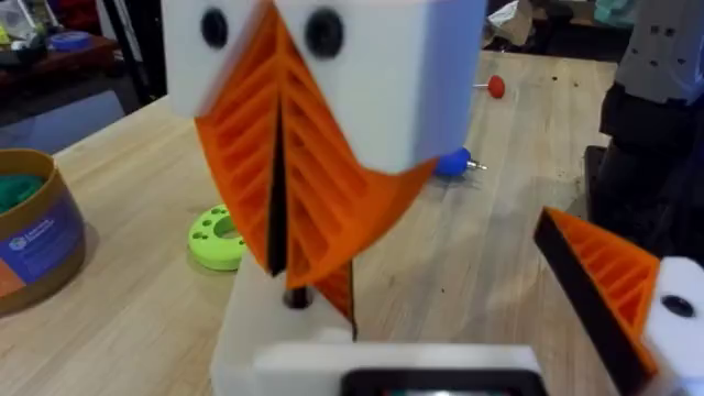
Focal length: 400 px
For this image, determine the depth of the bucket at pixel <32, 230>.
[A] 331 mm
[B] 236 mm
A
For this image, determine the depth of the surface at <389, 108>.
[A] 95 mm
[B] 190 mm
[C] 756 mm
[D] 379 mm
A
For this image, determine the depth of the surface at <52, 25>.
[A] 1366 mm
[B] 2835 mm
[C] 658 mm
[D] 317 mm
A
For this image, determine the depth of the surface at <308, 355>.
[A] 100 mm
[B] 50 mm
A
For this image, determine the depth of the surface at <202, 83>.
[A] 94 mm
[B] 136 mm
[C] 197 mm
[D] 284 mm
B
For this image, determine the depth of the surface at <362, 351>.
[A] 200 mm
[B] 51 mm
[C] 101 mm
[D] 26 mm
C
